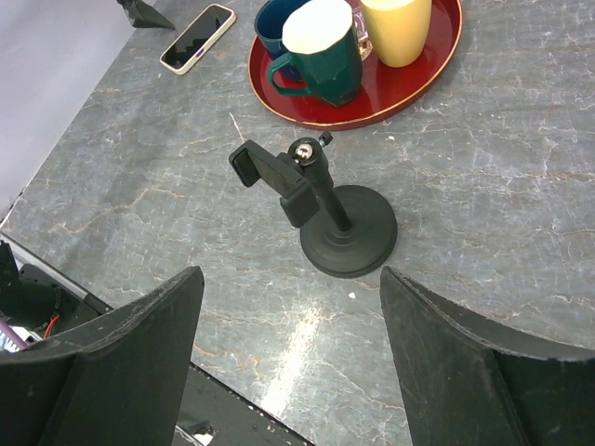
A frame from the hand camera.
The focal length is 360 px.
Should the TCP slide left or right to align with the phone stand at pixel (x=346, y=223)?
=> Right
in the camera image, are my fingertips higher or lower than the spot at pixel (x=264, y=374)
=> Higher
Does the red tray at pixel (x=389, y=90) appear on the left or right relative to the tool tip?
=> Right
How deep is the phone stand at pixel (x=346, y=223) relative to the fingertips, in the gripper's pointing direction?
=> Approx. 6.8 inches
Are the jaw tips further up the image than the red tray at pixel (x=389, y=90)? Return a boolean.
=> False
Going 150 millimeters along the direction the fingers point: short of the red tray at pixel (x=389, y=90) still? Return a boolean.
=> True
